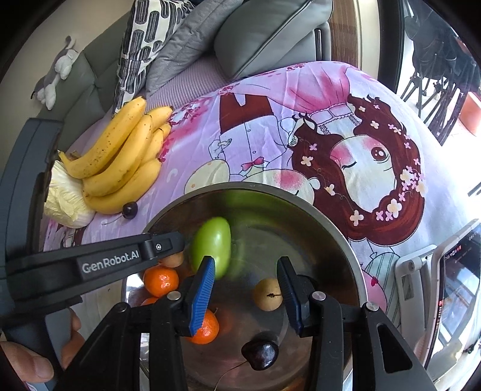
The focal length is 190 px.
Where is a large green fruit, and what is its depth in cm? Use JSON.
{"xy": [211, 241], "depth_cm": 15.5}
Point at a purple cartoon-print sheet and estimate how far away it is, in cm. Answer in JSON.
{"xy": [321, 132], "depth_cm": 18.6}
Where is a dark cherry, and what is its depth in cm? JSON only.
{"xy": [261, 353], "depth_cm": 11.1}
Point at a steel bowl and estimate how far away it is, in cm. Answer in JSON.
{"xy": [273, 224], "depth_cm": 16.2}
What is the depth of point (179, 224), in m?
0.183
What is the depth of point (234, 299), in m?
0.155
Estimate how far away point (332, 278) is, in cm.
12.5
